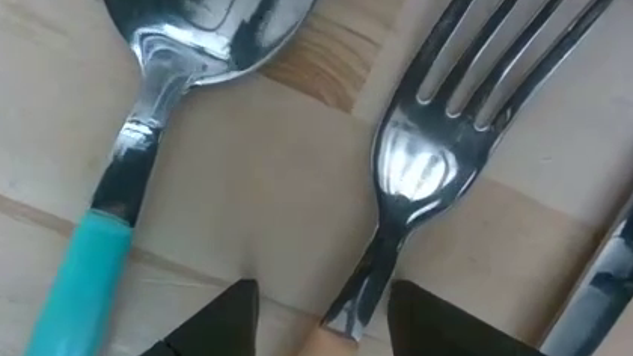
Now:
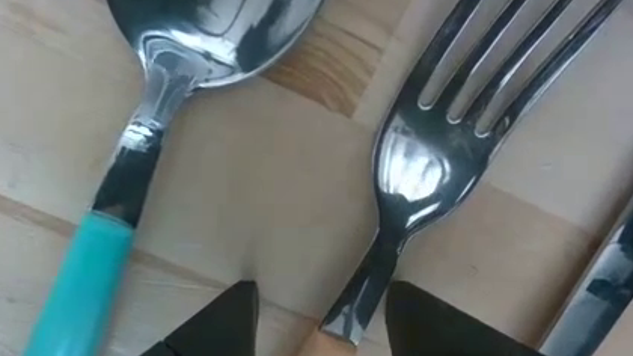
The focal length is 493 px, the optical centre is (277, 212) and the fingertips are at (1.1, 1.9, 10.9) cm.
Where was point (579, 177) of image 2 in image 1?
[581, 168]
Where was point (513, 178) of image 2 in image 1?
[512, 172]
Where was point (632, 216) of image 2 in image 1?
out of view
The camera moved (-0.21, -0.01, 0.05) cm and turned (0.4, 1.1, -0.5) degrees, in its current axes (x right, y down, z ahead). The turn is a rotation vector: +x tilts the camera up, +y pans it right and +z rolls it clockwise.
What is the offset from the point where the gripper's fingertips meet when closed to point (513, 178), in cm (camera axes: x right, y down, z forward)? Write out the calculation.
Same point in image 1: (512, 172)
Lens distortion: small
With the camera's turn undone = (512, 172) rotated by (-0.4, -1.1, 0.5) degrees = (501, 178)
Shift in x = 501 - 513 = -12 px
Pixels from centre = 501 - 277 = 224 px
Depth = (focal length * move right - pixels from centre * move ahead) / shift = (493 * (-0.21) - 224 * 0.05) / (-12) = (-103.53 - 11.2) / (-12) = -114.73 / (-12) = 9.6 cm
Right of the camera = (x - centre x) * depth / focal length = (513 - 277) * 9.6 / 493 = 4.6 cm
Down from the camera = (y - centre y) * depth / focal length = (178 - 212) * 9.6 / 493 = -0.7 cm
Offset = (right, down, depth) - fingertips = (4.6, -0.7, 9.6) - (1.1, 1.9, 10.9) = (3.5, -2.6, -1.3) cm
If I closed now, would that point be between the fingertips? no
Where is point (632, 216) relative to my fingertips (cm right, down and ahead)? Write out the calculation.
Same point in image 1: out of view, so can't triangulate
Depth ~ 9.6 cm
Right of the camera = (x - centre x) * depth / focal length = (632 - 277) * 9.6 / 493 = 6.9 cm
Down from the camera = (y - centre y) * depth / focal length = (216 - 212) * 9.6 / 493 = 0.1 cm
Offset = (right, down, depth) - fingertips = (6.9, 0.1, 9.6) - (1.1, 1.9, 10.9) = (5.8, -1.8, -1.3) cm
If I closed now, would that point be between the fingertips? no
